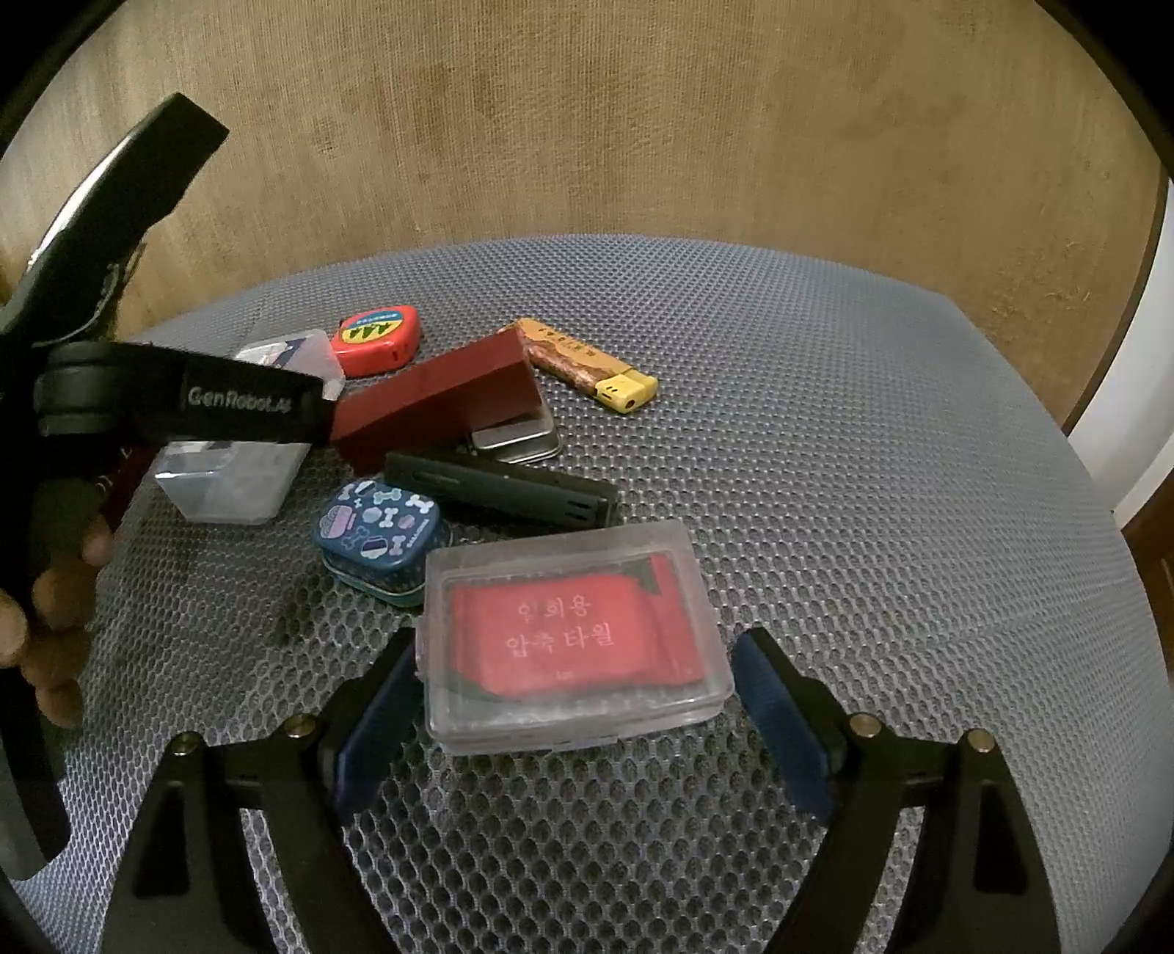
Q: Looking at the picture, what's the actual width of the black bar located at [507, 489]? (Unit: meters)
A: approximately 0.014 m
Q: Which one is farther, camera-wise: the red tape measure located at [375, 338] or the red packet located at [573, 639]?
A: the red tape measure
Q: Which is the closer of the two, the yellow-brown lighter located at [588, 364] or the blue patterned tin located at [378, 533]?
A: the blue patterned tin
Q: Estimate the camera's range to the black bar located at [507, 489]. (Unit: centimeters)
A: approximately 13.6 cm
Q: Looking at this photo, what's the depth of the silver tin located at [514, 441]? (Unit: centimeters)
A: approximately 16.2 cm
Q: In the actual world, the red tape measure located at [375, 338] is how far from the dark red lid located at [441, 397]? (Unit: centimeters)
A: approximately 8.4 cm
